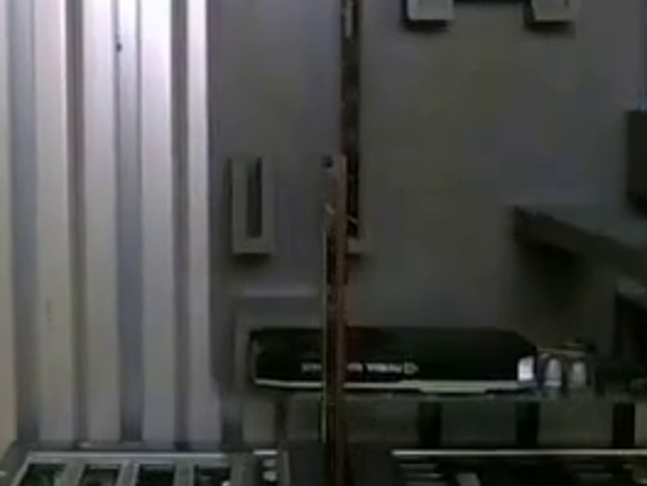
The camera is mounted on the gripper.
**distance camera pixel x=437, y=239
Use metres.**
about 0.370 metres

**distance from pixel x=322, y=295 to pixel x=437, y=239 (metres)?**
about 0.049 metres

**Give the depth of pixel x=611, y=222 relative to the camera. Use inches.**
about 12.6 inches

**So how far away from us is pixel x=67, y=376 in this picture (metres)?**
about 0.371 metres

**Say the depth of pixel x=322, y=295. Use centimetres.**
about 36.5 centimetres

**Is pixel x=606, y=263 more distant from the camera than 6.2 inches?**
yes

